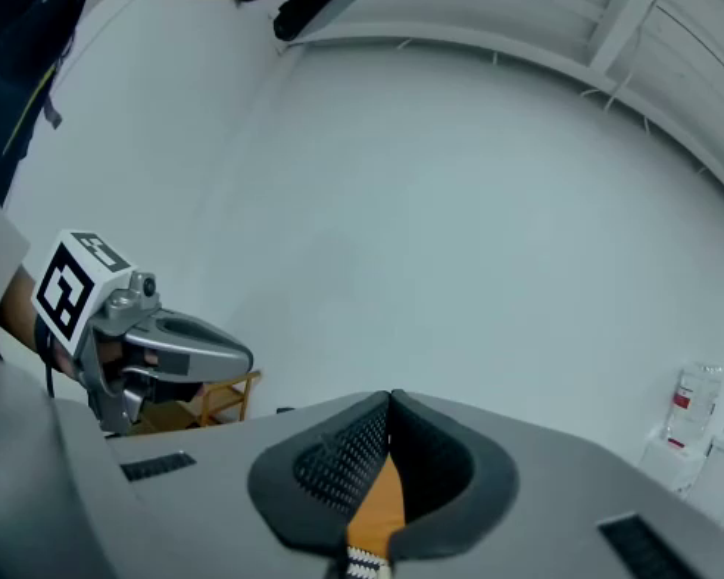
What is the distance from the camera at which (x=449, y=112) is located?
852 mm

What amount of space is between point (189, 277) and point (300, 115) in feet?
3.495

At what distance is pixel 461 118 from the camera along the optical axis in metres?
0.837

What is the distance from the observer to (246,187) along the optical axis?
42.81 inches

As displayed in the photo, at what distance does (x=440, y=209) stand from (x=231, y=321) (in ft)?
3.738

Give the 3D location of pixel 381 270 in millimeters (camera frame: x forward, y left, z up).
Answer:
(906, -81, 78)

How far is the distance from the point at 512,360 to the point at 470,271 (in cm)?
40.4

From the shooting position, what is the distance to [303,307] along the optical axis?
3.237 ft

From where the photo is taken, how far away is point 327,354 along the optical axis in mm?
953

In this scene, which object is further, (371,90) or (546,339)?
(371,90)

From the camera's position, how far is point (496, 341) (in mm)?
777

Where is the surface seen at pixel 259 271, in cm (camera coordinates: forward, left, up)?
(104.8, 49.9, 8.2)

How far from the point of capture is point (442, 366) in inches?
32.67

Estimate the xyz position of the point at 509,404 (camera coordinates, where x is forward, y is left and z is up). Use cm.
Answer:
(74.6, -59.6, -48.7)

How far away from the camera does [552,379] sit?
0.700m

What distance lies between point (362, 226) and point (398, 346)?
0.528m

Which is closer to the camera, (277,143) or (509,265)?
(509,265)

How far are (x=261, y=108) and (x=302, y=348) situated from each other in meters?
1.389

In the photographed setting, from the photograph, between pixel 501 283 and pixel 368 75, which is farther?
pixel 368 75

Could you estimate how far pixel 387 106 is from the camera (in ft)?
3.053

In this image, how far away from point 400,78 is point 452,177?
70.7 cm
